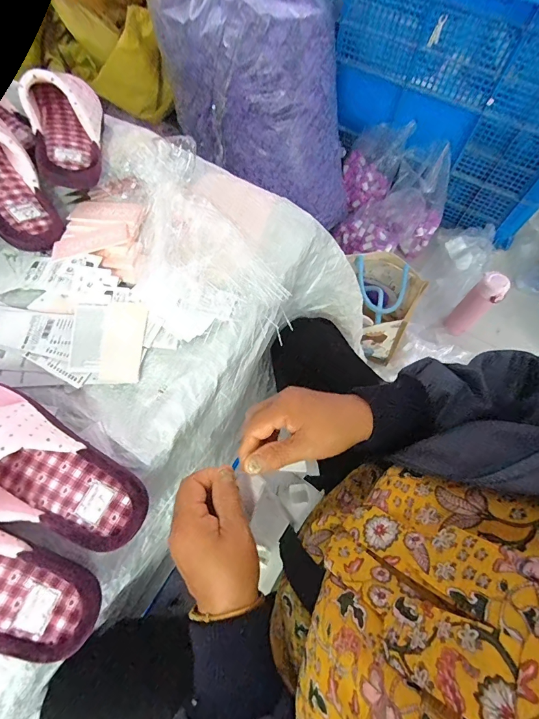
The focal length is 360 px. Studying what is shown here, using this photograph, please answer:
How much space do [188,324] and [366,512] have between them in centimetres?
27.4

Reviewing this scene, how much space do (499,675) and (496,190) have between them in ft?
3.720

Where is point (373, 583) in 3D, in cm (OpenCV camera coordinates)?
(6.8, 14.6, 23.6)

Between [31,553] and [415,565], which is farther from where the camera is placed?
[31,553]

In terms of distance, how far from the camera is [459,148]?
36.47 inches

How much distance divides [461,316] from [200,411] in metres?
0.929

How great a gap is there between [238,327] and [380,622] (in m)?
0.308

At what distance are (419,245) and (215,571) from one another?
3.461 feet

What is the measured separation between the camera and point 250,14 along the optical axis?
720 millimetres

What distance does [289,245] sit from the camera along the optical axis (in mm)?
465

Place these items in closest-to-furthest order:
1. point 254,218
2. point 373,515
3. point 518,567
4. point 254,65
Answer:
point 518,567
point 373,515
point 254,218
point 254,65

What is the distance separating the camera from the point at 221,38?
72.9 cm

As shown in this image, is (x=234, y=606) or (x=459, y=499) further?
(x=234, y=606)

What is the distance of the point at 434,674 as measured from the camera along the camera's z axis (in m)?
0.165

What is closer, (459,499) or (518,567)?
(518,567)

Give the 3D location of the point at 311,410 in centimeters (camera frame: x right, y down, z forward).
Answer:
(3.8, 4.7, 33.2)

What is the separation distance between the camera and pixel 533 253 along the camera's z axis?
1062 mm

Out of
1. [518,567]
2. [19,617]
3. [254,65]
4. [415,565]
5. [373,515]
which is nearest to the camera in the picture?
[518,567]

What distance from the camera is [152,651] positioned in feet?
1.633

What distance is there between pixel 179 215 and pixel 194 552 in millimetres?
368

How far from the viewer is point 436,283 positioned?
3.351 feet

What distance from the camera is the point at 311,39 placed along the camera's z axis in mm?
757

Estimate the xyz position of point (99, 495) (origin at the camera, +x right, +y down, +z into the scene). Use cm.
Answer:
(-16.3, 12.9, 34.6)
